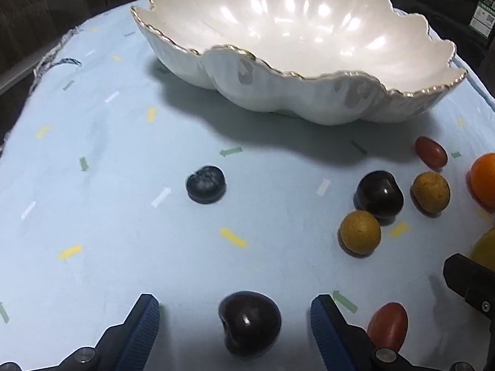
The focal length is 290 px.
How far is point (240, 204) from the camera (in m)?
0.161
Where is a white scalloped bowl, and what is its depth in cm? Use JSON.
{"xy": [319, 52], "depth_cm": 23.9}
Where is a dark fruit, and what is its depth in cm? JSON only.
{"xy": [252, 319], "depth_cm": 11.3}
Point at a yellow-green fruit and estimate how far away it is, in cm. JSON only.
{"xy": [361, 229], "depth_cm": 13.5}
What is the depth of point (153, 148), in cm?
18.2
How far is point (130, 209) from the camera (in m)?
0.160
